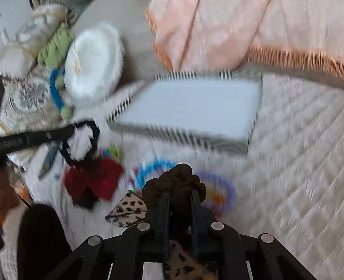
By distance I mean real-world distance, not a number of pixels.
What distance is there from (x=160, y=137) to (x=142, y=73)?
478 millimetres

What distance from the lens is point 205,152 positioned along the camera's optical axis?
0.26m

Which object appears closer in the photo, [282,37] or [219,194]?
[219,194]

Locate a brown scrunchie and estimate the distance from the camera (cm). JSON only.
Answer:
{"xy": [174, 180], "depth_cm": 13.7}

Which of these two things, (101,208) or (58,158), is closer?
(101,208)

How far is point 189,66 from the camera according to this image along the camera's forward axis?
1.589 ft

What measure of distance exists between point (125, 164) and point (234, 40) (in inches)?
16.23

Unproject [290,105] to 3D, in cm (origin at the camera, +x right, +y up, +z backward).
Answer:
(24.6, 7.8, -26.9)

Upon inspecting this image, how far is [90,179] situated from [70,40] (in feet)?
2.99

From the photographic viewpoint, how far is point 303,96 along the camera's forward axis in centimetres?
27.4

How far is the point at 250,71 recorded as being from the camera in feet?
1.35

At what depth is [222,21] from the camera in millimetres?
350

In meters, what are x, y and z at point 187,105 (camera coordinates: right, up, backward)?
(0.035, 0.081, -0.367)

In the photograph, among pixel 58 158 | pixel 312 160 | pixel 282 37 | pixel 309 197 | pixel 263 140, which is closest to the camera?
pixel 309 197

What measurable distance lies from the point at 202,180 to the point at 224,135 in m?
0.10

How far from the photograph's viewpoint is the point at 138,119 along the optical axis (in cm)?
39.1

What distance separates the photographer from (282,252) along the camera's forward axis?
47 millimetres

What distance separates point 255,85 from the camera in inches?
13.44
